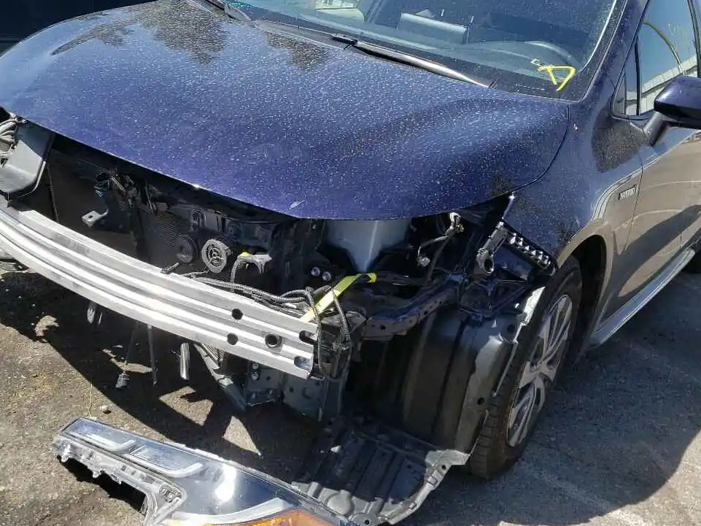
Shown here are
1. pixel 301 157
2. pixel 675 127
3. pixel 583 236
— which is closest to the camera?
pixel 301 157

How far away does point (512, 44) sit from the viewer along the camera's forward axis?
3344 millimetres

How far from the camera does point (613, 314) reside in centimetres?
373

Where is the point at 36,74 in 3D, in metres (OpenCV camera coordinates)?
(-0.98, -0.59, 2.86)

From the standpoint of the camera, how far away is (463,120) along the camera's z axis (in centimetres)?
276

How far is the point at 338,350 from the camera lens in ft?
7.71

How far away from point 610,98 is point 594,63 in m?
0.14

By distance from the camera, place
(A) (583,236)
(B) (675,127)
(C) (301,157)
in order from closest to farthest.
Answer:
(C) (301,157) → (A) (583,236) → (B) (675,127)

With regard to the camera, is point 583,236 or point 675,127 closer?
point 583,236

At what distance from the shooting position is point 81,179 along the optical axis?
9.36 ft

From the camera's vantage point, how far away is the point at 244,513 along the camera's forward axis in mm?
2337

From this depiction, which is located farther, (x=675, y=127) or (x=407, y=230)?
(x=675, y=127)

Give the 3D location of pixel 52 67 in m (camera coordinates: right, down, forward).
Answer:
(-0.93, -0.61, 2.87)

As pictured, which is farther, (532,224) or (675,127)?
(675,127)

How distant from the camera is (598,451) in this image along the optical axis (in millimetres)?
3517

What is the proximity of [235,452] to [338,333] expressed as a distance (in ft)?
2.72

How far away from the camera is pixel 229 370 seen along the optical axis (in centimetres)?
264

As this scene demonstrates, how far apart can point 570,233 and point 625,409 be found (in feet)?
4.51

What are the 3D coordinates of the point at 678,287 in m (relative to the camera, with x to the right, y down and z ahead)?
(1.93, 0.14, 5.64)

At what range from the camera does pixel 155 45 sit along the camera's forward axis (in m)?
3.01

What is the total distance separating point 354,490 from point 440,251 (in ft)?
2.33

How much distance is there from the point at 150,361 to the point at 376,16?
5.10 feet

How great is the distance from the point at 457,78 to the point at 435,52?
237 millimetres
